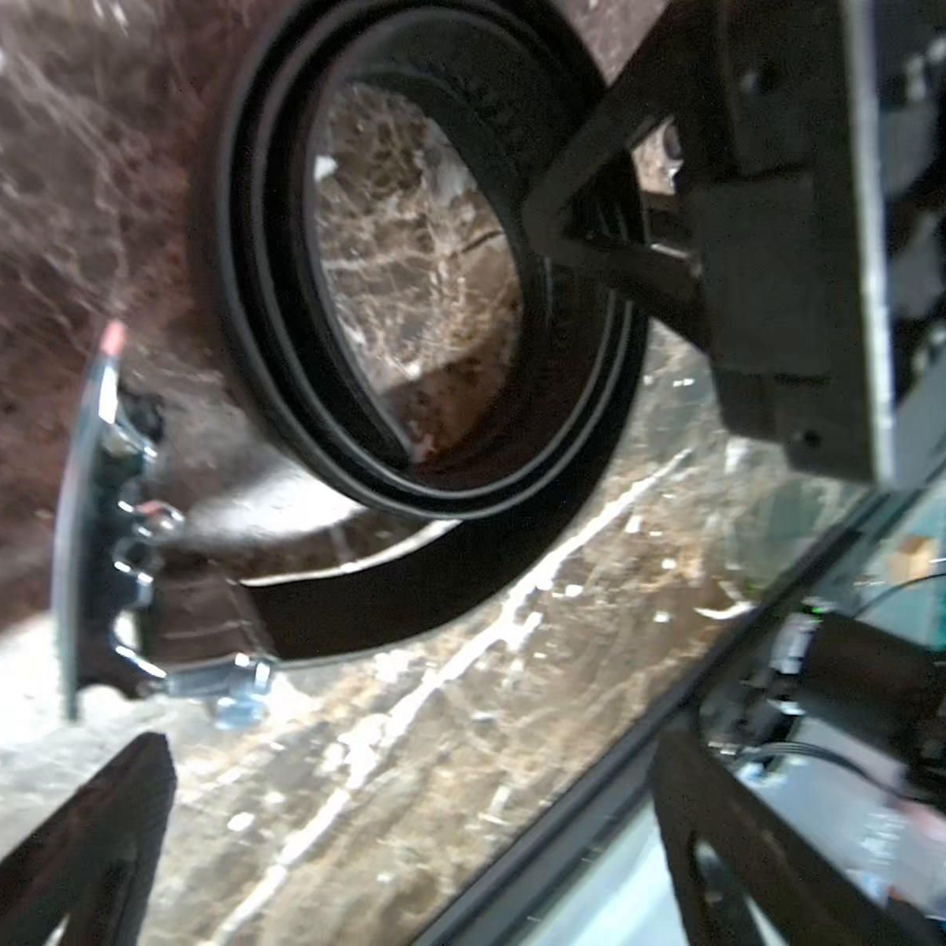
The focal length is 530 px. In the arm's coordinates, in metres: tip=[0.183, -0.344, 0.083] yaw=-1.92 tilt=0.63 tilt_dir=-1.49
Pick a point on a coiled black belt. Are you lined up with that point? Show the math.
Coiled black belt: pixel (262, 329)
Going straight down, the gripper lands at: (326, 665)
Error right in the picture: about -0.009 m
Error up in the picture: about 0.070 m
Picture right, in the arm's axes = (cos(yaw), sin(yaw)) = (cos(-1.92), sin(-1.92)) = (-0.342, -0.940)
Picture up, in the arm's axes = (-sin(yaw), cos(yaw)) = (0.940, -0.342)
Move = error right * picture right + error up * picture up = -0.009 * (-0.342, -0.940) + 0.070 * (0.940, -0.342) = (0.069, -0.015) m
Target = tip + move = (0.183, -0.344) + (0.069, -0.015) = (0.252, -0.359) m
Length of the move = sqrt(0.069^2 + (-0.015)^2) = 0.071 m
Lined up (within 0.02 m)? 0.071 >= 0.02, so no
